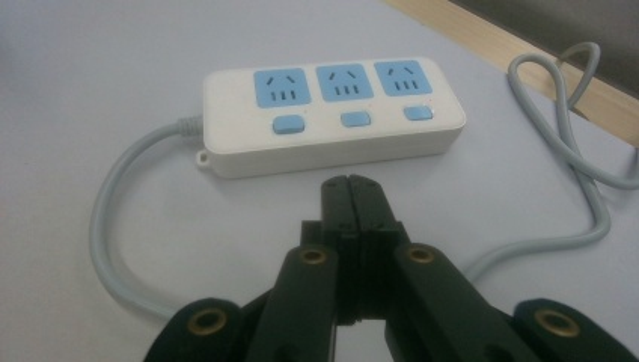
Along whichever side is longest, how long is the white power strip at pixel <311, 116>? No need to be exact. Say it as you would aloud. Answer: sixteen centimetres
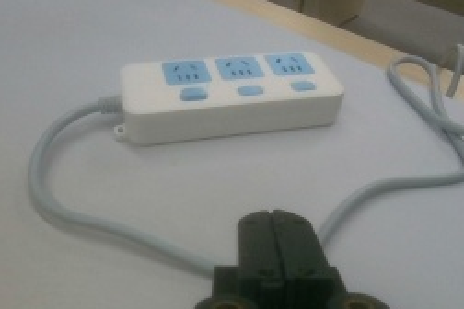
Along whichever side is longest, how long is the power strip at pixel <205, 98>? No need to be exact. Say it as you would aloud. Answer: seventeen centimetres
